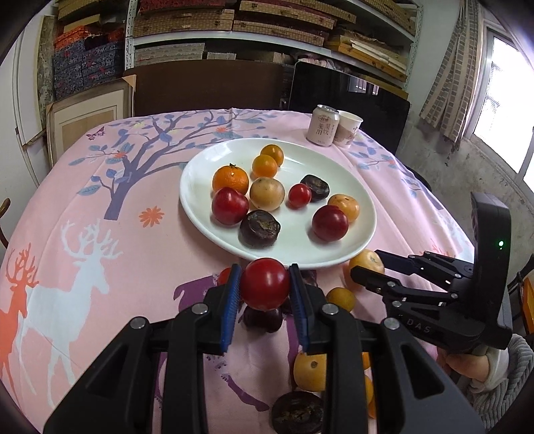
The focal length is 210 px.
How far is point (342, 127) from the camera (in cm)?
44.0
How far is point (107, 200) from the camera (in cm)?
23.2
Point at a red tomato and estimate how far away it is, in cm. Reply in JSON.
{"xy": [264, 286], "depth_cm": 10.0}
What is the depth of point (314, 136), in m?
0.45
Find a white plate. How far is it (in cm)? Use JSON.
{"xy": [293, 246], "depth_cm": 21.9}
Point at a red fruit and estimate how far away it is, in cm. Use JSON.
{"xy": [329, 222], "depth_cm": 21.0}
